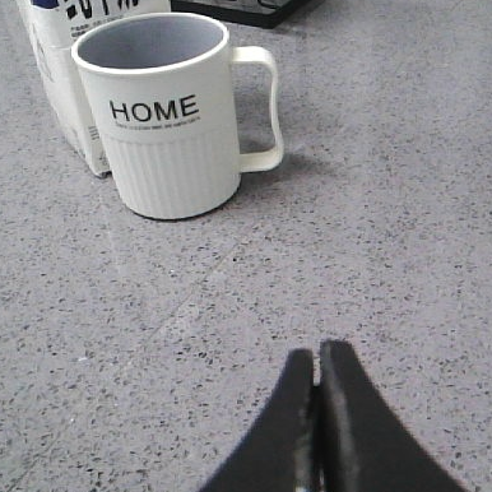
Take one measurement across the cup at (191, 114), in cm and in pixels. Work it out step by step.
Physical size ≈ 11.4 cm
Endpoints: (156, 13), (222, 204)
Apparent size = √((222 − 156)² + (204 − 13)²) = 202 px
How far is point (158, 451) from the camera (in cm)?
25.3
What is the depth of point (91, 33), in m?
0.34
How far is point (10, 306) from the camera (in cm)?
31.4
